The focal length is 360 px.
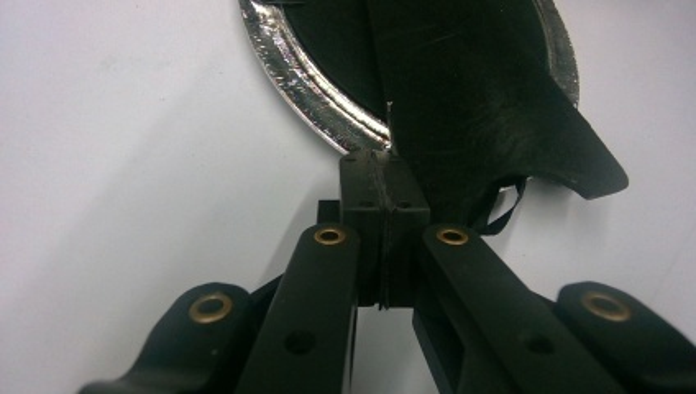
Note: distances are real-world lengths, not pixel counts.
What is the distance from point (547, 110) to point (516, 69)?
0.020 meters

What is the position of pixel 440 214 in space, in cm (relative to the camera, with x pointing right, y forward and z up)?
(2.6, 9.9, -0.5)

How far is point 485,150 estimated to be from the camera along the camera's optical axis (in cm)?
10.7

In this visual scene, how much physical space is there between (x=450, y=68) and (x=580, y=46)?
2.83 inches

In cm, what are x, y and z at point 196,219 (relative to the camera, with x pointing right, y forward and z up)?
(-4.5, 10.5, -0.6)

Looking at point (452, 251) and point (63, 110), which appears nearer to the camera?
point (452, 251)

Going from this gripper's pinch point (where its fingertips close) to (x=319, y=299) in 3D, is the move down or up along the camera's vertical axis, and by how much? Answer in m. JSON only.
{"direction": "down", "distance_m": 0.021}

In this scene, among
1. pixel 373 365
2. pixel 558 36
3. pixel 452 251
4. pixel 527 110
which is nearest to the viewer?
pixel 452 251

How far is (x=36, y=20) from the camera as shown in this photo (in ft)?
0.416

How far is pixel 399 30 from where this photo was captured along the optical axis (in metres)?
0.130

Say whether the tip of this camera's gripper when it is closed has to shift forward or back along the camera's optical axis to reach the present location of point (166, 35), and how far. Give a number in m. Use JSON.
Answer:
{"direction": "forward", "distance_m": 0.023}

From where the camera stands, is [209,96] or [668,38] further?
[668,38]

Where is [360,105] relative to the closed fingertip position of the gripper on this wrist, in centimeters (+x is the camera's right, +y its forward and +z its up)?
(-0.1, 0.4, 2.4)

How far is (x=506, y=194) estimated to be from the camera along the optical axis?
0.353ft

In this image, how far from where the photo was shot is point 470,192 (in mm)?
100

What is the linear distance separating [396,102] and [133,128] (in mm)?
85

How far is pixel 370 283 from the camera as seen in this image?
8.5cm

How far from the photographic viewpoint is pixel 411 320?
10.0 cm

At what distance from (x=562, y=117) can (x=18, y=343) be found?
0.165 m

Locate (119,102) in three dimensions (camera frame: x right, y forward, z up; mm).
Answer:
(-76, 117, 31)

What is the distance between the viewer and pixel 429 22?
0.440 ft

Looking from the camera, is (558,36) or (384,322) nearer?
(384,322)

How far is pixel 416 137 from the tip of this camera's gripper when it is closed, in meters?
0.021

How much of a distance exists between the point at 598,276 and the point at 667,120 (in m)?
0.078

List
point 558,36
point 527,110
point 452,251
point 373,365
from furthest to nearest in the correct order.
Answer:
point 558,36 → point 527,110 → point 373,365 → point 452,251

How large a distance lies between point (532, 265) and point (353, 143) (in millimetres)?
67

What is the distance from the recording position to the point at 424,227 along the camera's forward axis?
0.080 meters
